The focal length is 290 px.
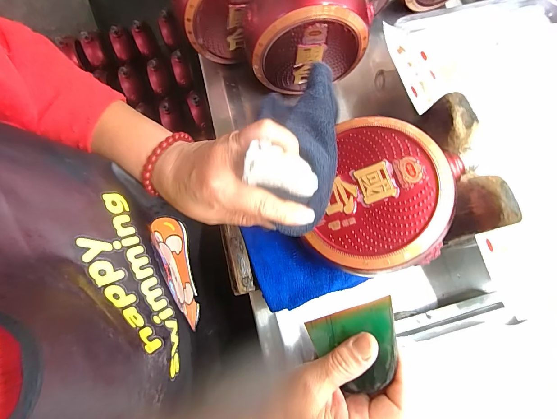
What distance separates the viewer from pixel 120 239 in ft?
0.746

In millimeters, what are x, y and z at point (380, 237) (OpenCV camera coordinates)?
(82, 23, 238)

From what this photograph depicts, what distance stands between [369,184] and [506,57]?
334 mm

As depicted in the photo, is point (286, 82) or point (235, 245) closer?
point (235, 245)

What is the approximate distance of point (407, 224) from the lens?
0.234 metres

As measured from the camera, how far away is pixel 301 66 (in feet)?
1.132

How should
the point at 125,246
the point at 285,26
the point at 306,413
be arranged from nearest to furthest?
the point at 306,413, the point at 125,246, the point at 285,26

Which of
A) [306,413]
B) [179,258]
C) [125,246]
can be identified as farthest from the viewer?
[179,258]

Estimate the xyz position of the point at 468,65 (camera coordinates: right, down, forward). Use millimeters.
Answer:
(252, -190, 390)

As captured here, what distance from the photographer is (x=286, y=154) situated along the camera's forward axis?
0.221m

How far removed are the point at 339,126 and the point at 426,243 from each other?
12.3cm

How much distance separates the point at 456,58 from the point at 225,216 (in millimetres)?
366

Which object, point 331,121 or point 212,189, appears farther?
point 331,121

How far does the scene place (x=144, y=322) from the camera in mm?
208

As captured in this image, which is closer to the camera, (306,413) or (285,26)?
(306,413)

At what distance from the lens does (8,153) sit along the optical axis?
0.182 meters

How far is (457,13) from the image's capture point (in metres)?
0.372

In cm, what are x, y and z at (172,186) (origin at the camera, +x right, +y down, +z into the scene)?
(-8.9, -1.9, 24.6)

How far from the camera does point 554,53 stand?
395 mm

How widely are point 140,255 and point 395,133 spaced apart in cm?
23.3

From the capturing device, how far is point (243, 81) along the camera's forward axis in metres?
0.423

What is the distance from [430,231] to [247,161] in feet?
0.490

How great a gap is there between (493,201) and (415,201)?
6.2 centimetres
